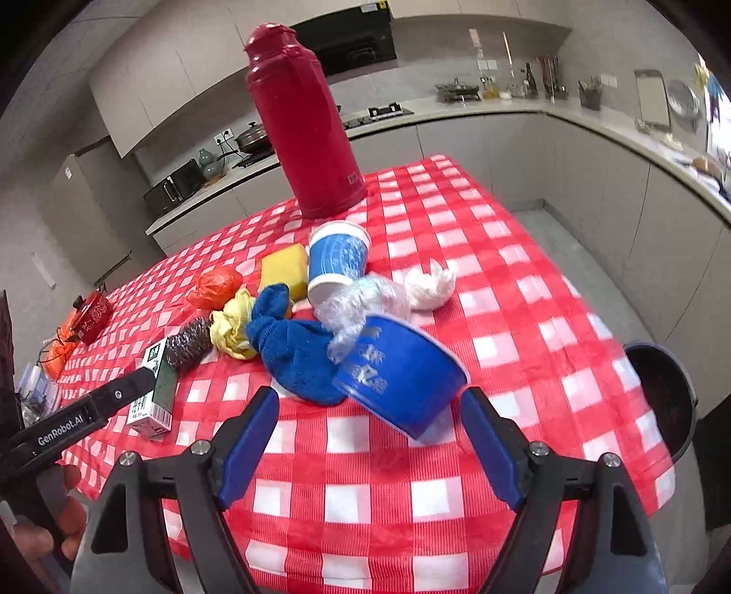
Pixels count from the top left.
Input: Who's farther from the camera here, the tipped blue cup at (402, 379) or the blue cloth at (297, 357)?
Output: Comparing the tipped blue cup at (402, 379) with the blue cloth at (297, 357), the object at greater depth is the blue cloth.
Input: Find the distance between point (349, 164) and the camera. (Unit: inches) A rough figure will do.
Output: The camera depth at point (349, 164) is 17 inches.
Input: How much distance separates the camera from point (574, 420)? (Unit: inches) A rough figure will do.
Output: The range from the camera to point (574, 420) is 6 inches.
Input: What's the z-distance of point (496, 297) from the camera? (Unit: inches) A rough figure will do.
Output: The photo places point (496, 297) at a depth of 10 inches.
Input: is point (341, 430) closer than 4.1 inches to the camera
Output: No.
